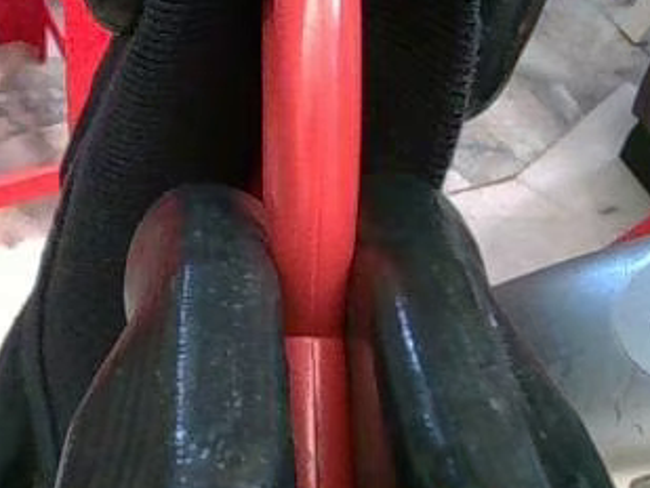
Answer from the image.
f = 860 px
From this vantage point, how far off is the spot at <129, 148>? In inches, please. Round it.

4 inches

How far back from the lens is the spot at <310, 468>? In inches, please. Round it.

3 inches

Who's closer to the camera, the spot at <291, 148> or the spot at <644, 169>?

The spot at <291, 148>

